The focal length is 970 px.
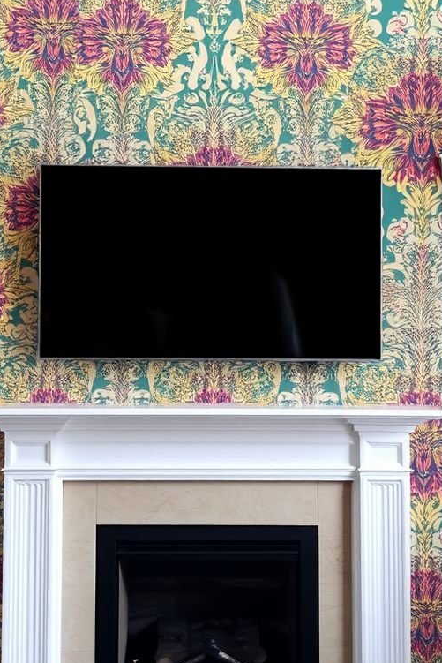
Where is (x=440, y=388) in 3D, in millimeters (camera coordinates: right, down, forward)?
(751, 192, 3337)

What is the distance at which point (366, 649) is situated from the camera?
3242mm

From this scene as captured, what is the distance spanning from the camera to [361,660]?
10.6 ft

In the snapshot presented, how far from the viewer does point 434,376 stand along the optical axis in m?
3.34

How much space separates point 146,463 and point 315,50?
1.52 meters

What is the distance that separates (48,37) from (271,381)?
1403 millimetres

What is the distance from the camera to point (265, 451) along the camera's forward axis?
3277 mm

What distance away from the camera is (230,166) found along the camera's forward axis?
3.21 meters

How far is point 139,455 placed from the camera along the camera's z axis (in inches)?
128

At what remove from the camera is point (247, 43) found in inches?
130

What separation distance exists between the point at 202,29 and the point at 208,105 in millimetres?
264

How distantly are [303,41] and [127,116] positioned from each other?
2.18 feet

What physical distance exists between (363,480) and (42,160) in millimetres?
1525

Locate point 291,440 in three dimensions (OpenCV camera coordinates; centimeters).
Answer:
(24, 37, 327)

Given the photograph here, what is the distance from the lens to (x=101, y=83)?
3276 mm

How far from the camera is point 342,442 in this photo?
3.28 metres

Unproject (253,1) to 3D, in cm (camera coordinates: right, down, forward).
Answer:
(11, -114, 330)

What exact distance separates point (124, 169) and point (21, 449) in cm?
99
